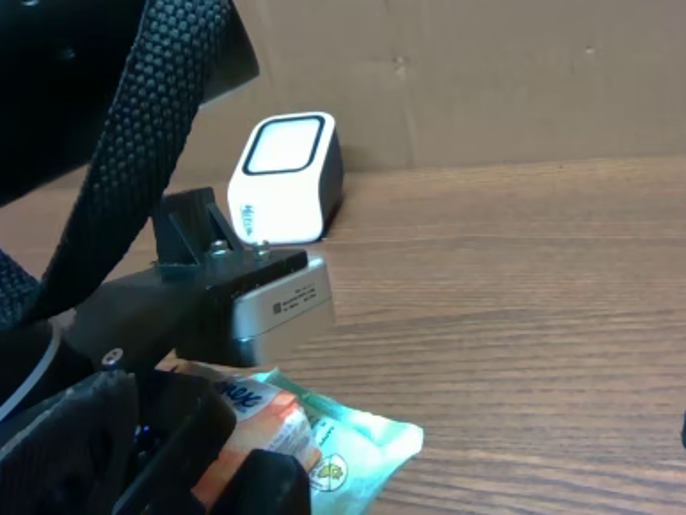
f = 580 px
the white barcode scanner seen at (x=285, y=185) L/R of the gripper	left
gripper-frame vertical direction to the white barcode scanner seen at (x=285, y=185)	down
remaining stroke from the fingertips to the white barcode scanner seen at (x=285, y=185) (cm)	39.9
